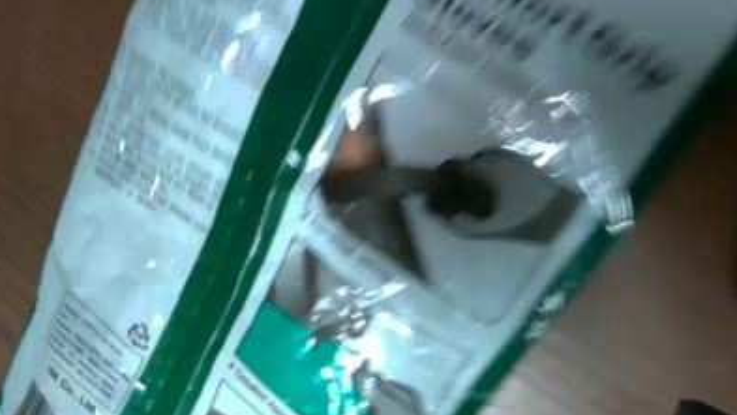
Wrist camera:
point [612, 87] depth estimate: 11.7 centimeters
camera range to point [458, 263]: 13.3 centimeters
foreground pick, point [634, 327] vs point [229, 231]: Point [634, 327]
camera depth of point [597, 17]: 11.6 centimeters
point [490, 149] depth (from camera): 12.8 centimeters
Distance (point [458, 263], point [229, 231]): 6.1 centimeters
point [134, 126] range from camera: 16.5 centimeters
